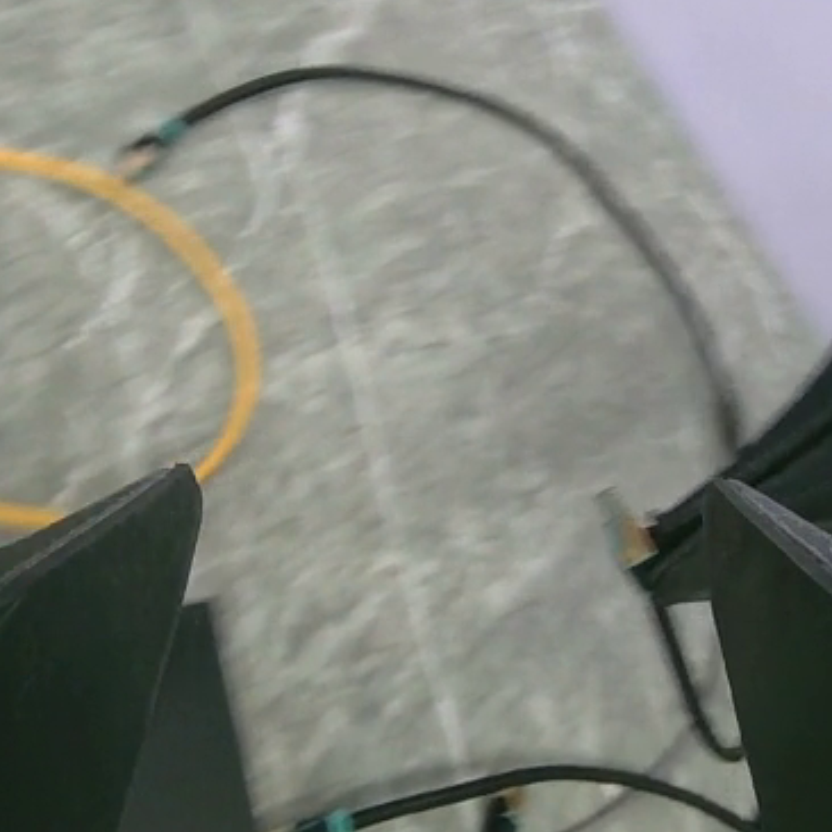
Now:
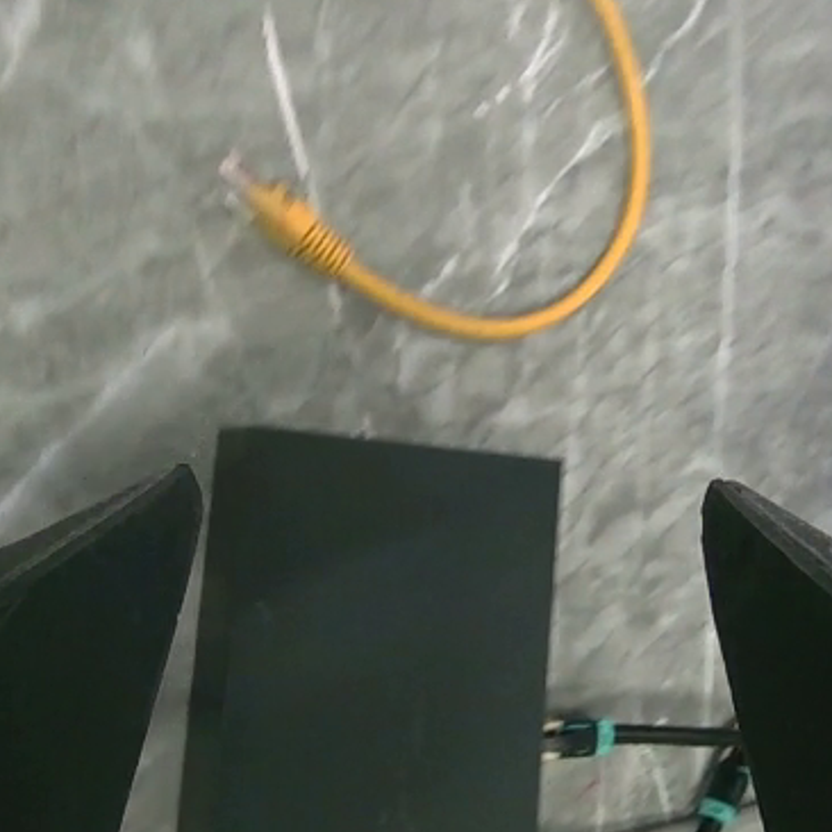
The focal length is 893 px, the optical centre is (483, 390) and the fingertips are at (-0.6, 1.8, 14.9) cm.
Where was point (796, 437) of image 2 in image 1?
[478, 510]
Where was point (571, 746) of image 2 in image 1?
out of view
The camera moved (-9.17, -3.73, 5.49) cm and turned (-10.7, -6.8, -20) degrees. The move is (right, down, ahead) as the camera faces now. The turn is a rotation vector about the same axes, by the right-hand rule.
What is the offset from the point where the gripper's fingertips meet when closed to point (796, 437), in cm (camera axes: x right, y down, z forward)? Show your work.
In image 1: (478, 510)
Lens distortion: small
Corrected for the turn = (478, 510) rotated by (10.7, 6.8, 20) degrees = (570, 355)
Shift in x = 570 - 796 = -226 px
Pixels from centre = 570 - 483 = 87 px
Depth = (focal length * move right - pixels from centre * move ahead) / shift = (893 * (-9.17) - 87 * 5.49) / (-226) = (-8188.81 - 477.63) / (-226) = -8666.44 / (-226) = 38.3 cm
Right of the camera = (x - centre x) * depth / focal length = (796 - 483) * 38.3 / 893 = 13.4 cm
Down from the camera = (y - centre y) * depth / focal length = (437 - 390) * 38.3 / 893 = 2.0 cm
Offset = (right, down, depth) - fingertips = (13.4, 2.0, 38.3) - (-0.6, 1.8, 14.9) = (14.0, 0.2, 23.4) cm
Would the fingertips close on that exact spot? no
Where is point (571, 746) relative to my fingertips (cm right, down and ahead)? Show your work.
In image 1: out of view, so can't triangulate
Estimated depth: about 27.6 cm
Right of the camera = (x - centre x) * depth / focal length = (571 - 483) * 27.6 / 893 = 2.7 cm
Down from the camera = (y - centre y) * depth / focal length = (746 - 390) * 27.6 / 893 = 11.0 cm
Offset = (right, down, depth) - fingertips = (2.7, 11.0, 27.6) - (-0.6, 1.8, 14.9) = (3.3, 9.2, 12.7) cm
Would the fingertips close on that exact spot? no
